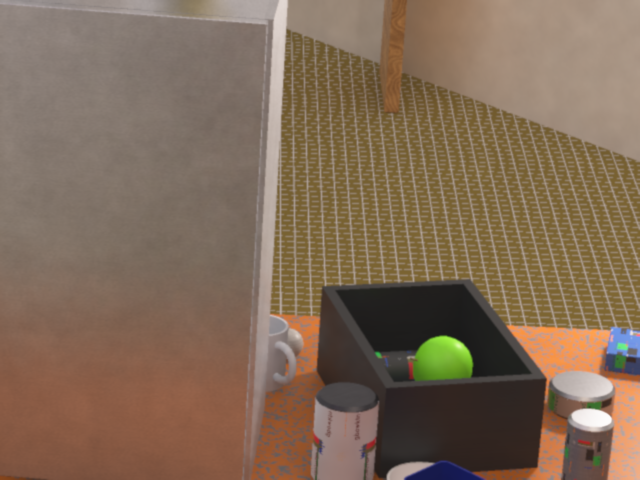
The can at <344, 432> and the spot at <506, 436> sit about 0.22 metres from each other.
Between the spot at <309, 313> and the can at <344, 432>, the one closer to the camera is the can at <344, 432>.
The spot at <309, 313> and the spot at <224, 245> sit about 2.23 metres from each other.
The estimated depth of the spot at <224, 245> from the camera is 2.69 metres.
In the comparison between the spot at <396, 272> and the spot at <506, 436>, the closer to the camera is the spot at <506, 436>.
